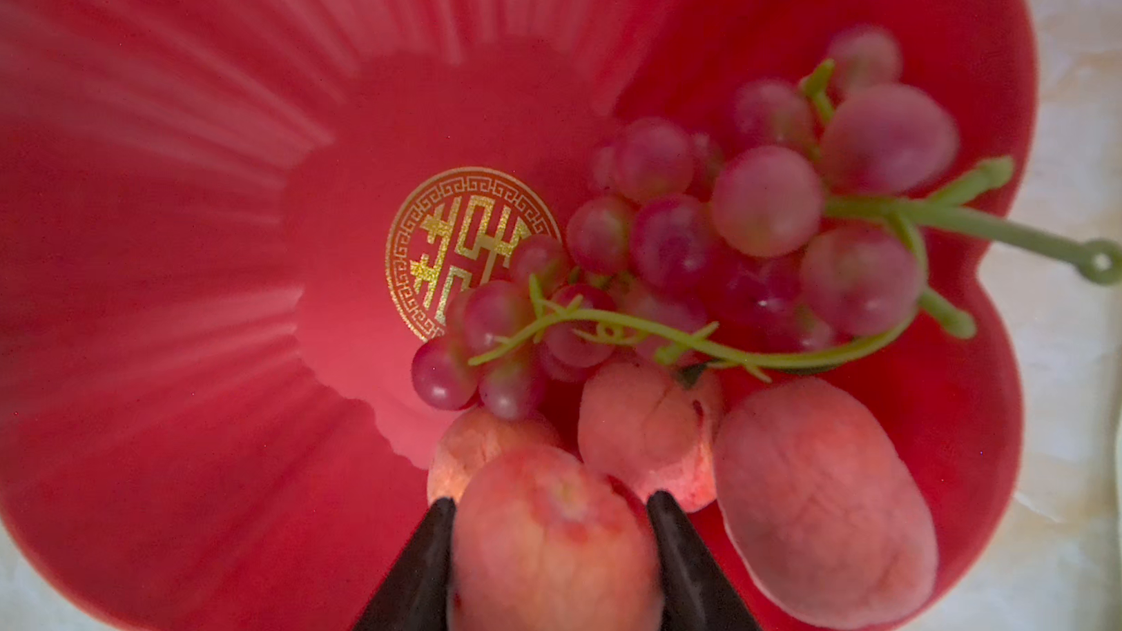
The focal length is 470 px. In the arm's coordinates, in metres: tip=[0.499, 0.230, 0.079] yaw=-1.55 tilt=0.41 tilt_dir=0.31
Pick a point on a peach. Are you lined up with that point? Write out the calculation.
Peach: pixel (554, 586)
Going straight down, the gripper lands at: (548, 519)
Offset right in the image ≈ 0.003 m
Offset up in the image ≈ 0.004 m
Image right, in the arm's axes = (cos(yaw), sin(yaw)) = (cos(-1.55), sin(-1.55)) = (0.021, -1.000)
Image up, in the arm's axes = (-sin(yaw), cos(yaw)) = (1.000, 0.021)
Move = offset right * image right + offset up * image up = 0.003 * (0.021, -1.000) + 0.004 * (1.000, 0.021) = (0.004, -0.003) m
Goal = tip + move = (0.499, 0.230) + (0.004, -0.003) = (0.503, 0.227) m
Length of the move = sqrt(0.004^2 + (-0.003)^2) = 0.005 m
Lined up (within 0.02 m)? 0.005 < 0.02, so yes
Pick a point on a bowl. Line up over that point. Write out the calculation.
Bowl: pixel (159, 147)
Going straight down, the gripper lands at: (548, 519)
Offset right in the image ≈ -0.115 m
Offset up in the image ≈ 0.076 m
Image right, in the arm's axes = (cos(yaw), sin(yaw)) = (cos(-1.55), sin(-1.55)) = (0.021, -1.000)
Image up, in the arm's axes = (-sin(yaw), cos(yaw)) = (1.000, 0.021)
Move = offset right * image right + offset up * image up = -0.115 * (0.021, -1.000) + 0.076 * (1.000, 0.021) = (0.074, 0.117) m
Goal = tip + move = (0.499, 0.230) + (0.074, 0.117) = (0.573, 0.347) m
Length of the move = sqrt(0.074^2 + 0.117^2) = 0.138 m
Lined up before moving (within 0.02 m)? 0.138 >= 0.02, so no
